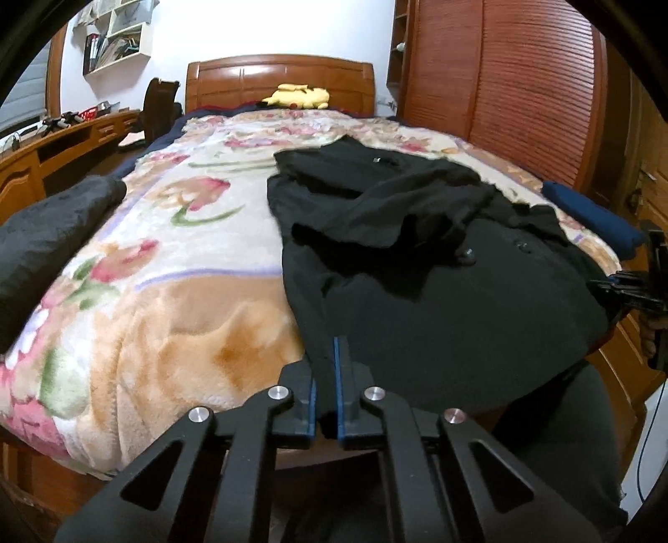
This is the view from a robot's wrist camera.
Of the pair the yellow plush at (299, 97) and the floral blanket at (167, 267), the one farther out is the yellow plush.
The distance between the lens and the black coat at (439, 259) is 0.18 m.
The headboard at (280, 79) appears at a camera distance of 1.30 m.
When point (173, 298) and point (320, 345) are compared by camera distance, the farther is point (173, 298).
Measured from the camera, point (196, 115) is 1.12 m away.
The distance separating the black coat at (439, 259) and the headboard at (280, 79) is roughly 1.77 m.
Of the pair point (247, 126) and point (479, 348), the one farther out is point (247, 126).
